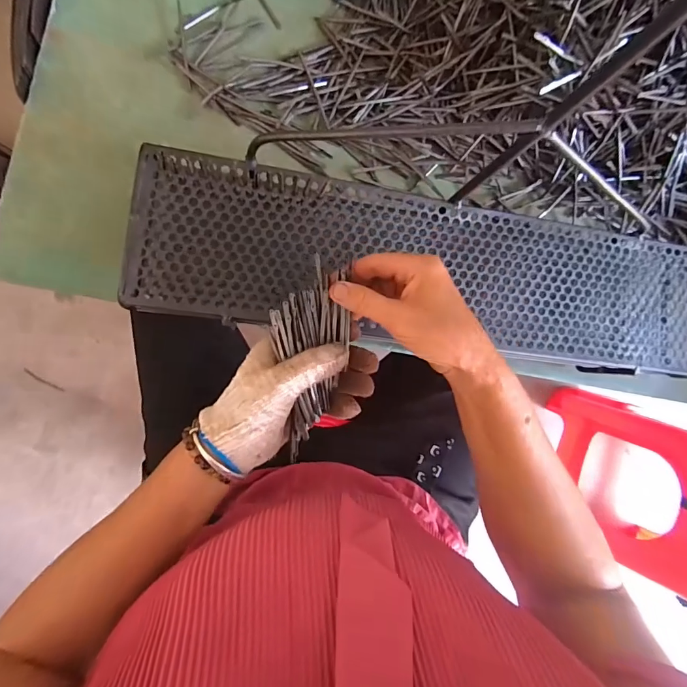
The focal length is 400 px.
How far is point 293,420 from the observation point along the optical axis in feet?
1.08

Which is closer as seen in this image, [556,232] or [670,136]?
[556,232]

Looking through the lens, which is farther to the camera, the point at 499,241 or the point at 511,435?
the point at 499,241

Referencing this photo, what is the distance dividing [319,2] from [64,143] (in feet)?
1.11

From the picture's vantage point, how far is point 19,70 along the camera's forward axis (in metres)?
0.37

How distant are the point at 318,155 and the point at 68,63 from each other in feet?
0.91

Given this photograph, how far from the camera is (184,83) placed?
16.48 inches

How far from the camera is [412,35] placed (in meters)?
0.46

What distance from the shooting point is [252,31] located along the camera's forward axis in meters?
0.43

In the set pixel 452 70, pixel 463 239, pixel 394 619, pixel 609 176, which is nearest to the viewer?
pixel 394 619

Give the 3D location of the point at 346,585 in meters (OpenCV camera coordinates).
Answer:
(0.001, 0.147, 0.261)

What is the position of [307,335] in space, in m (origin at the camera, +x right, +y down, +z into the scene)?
(-0.029, -0.008, 0.317)

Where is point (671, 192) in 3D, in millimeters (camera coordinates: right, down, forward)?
(419, -195, 504)

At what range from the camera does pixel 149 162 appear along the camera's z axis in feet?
1.10

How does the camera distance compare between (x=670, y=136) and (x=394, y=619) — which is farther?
(x=670, y=136)

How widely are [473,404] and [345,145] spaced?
1.075 ft

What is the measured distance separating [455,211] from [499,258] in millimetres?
66

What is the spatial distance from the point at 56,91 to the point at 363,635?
1.780 feet

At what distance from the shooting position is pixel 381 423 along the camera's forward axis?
26.49 inches

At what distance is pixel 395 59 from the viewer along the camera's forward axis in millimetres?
439

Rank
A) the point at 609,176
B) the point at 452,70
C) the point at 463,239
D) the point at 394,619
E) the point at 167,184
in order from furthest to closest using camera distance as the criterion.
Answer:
the point at 609,176
the point at 452,70
the point at 463,239
the point at 167,184
the point at 394,619

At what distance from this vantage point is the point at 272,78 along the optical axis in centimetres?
43.4

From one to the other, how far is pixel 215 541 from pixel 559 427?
41.58 inches
